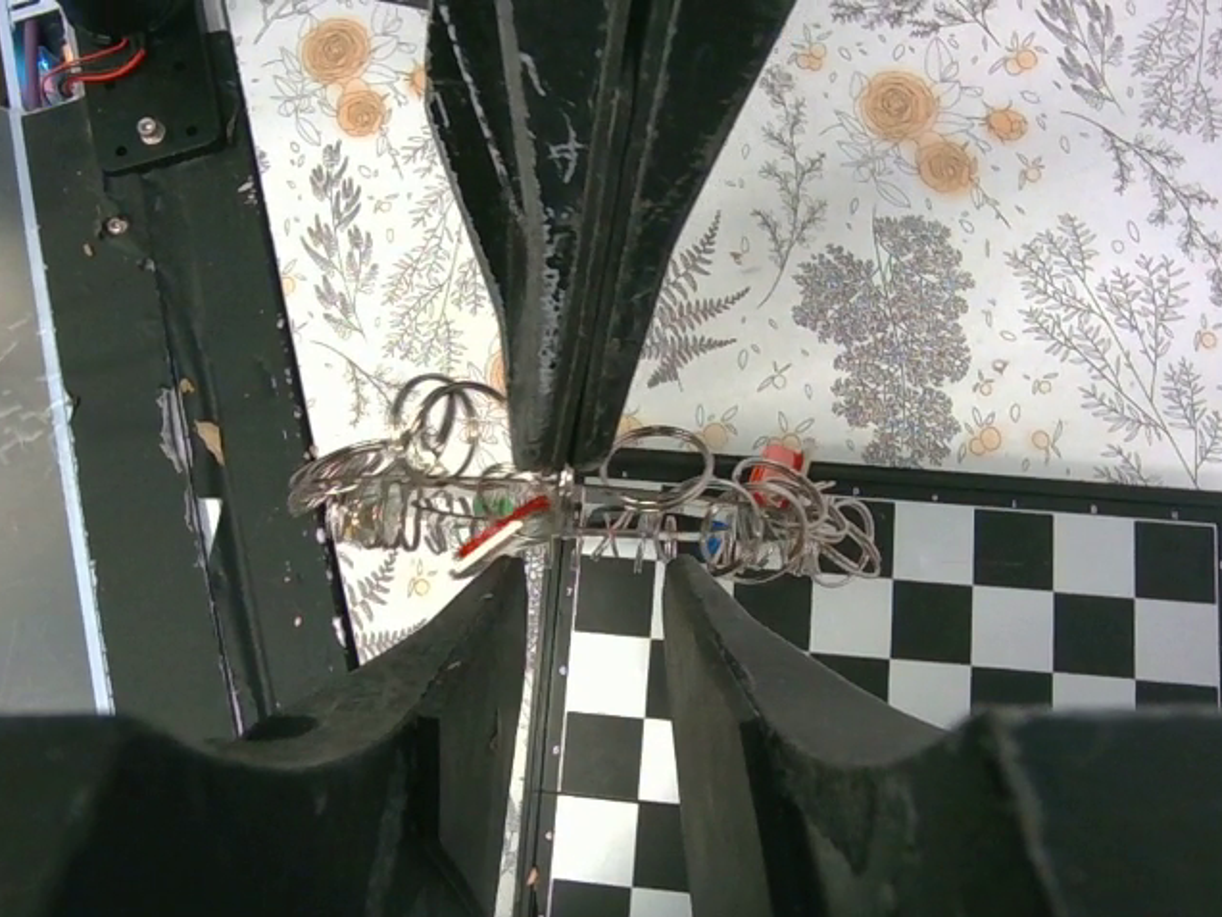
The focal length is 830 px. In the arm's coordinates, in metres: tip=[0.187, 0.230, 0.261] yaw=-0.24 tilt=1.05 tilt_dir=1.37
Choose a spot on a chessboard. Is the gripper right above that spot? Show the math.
Chessboard: pixel (1055, 596)
Where the gripper would land: (632, 598)
Gap right in the image ≈ 0.190 m
Gap up in the image ≈ -0.001 m
Image right, in the arm's axes = (cos(yaw), sin(yaw)) = (cos(-0.24), sin(-0.24)) = (0.971, -0.238)
Image up, in the arm's axes = (-sin(yaw), cos(yaw)) = (0.238, 0.971)
Move = gap right × image right + gap up × image up = 0.190 × (0.971, -0.238) + (-0.001) × (0.238, 0.971) = (0.184, -0.046) m
New position = tip + move = (0.187, 0.230) + (0.184, -0.046) = (0.371, 0.184) m
Distance to move = √(0.184² + (-0.046)²) = 0.190 m
Lined up (within 0.02 m)? 0.190 ≥ 0.02, so no
